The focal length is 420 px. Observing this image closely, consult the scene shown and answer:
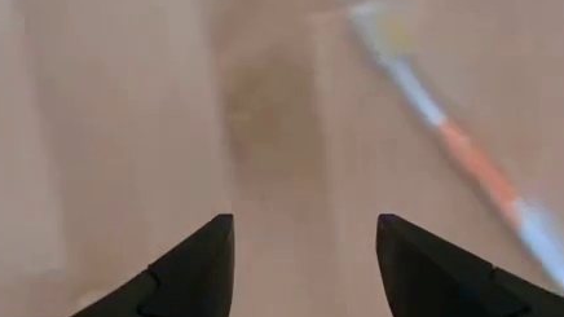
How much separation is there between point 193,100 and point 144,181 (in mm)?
48

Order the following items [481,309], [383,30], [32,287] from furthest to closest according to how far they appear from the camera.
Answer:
[32,287], [383,30], [481,309]

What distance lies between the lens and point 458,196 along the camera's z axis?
0.207m

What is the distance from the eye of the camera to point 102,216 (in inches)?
8.39

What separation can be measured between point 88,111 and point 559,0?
23.0cm

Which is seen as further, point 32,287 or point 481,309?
point 32,287

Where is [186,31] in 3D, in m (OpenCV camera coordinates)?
(-0.046, -0.061, 0.201)

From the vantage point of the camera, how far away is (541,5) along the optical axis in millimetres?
195

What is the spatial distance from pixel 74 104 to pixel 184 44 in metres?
0.063

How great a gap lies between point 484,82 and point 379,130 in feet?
0.175

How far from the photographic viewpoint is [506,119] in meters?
0.202

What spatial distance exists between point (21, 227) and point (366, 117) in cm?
18.6

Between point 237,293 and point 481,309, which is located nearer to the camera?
point 481,309

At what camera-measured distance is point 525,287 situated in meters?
0.069

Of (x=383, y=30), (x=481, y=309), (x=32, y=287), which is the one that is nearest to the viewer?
(x=481, y=309)

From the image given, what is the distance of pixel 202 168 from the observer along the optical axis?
8.22 inches

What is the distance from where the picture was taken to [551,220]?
206 millimetres

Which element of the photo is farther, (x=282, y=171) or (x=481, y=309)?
(x=282, y=171)

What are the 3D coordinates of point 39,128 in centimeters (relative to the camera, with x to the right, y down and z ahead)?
(-12.3, -1.5, 20.8)

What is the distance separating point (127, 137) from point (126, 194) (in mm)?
29

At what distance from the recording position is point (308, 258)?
213 mm

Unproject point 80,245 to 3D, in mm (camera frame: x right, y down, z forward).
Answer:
(-105, 45, 215)

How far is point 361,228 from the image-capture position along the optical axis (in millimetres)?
210
